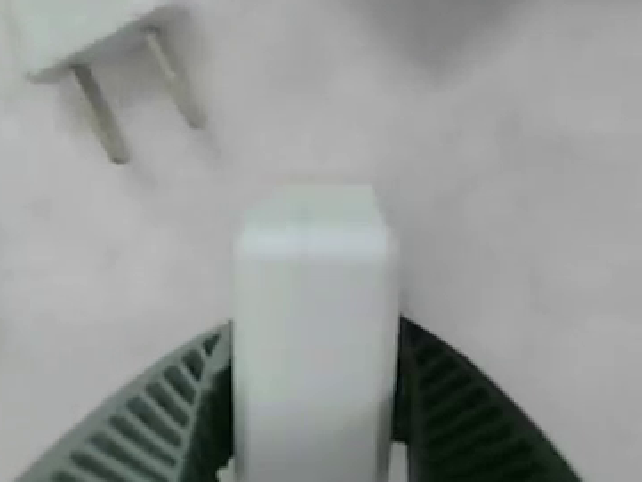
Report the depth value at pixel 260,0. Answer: 12.5 cm
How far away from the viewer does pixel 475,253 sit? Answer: 13.6 cm
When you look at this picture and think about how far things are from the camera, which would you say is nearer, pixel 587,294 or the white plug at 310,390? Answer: the white plug at 310,390
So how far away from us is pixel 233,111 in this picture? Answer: 13.1 cm
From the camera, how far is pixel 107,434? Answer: 10.1 cm
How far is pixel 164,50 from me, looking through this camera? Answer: 12.9 cm
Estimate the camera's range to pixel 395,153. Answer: 13.1 cm
